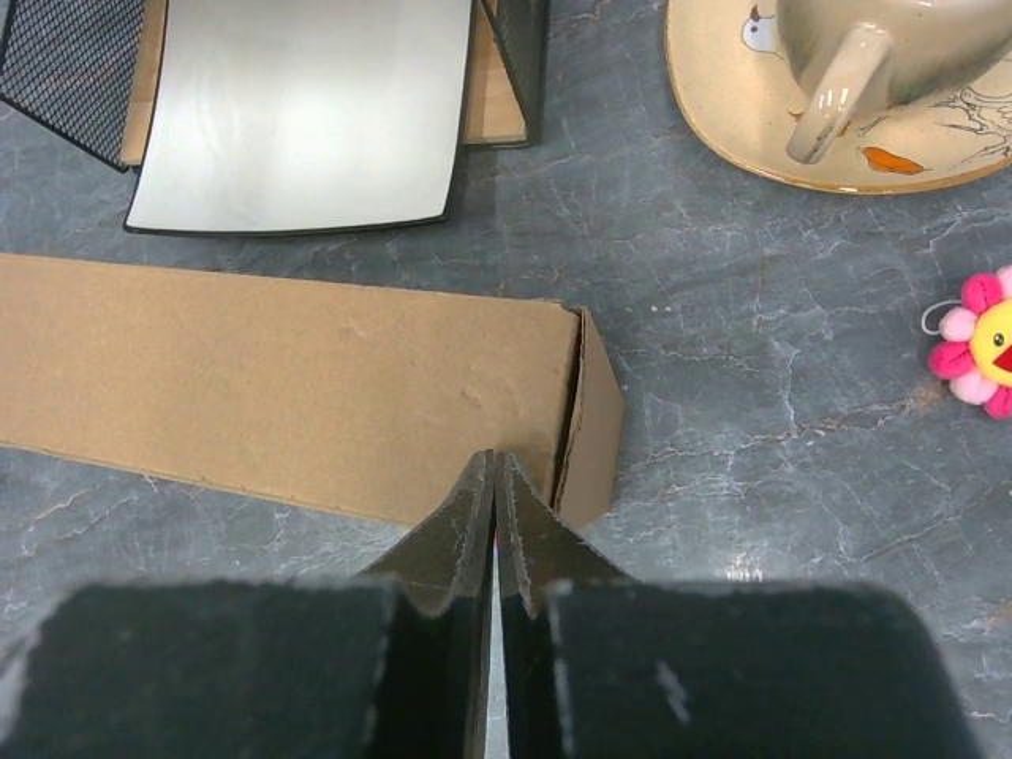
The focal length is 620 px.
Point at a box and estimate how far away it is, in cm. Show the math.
Pixel: (324, 396)
Edge pixels: (296, 503), (316, 282)
Span in the image = sqrt((316 - 296)^2 + (503 - 282)^2) = 222 px
Real span: about 6.1 cm
Depth = focal length * real span / span in the image = 620 * 6.1 / 222 = 17.0 cm
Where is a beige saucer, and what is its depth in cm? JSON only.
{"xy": [739, 95], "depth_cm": 32.3}
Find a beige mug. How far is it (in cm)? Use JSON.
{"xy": [865, 56], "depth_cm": 23.9}
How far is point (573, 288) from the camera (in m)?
0.343
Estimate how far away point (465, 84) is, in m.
0.342
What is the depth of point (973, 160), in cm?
28.3
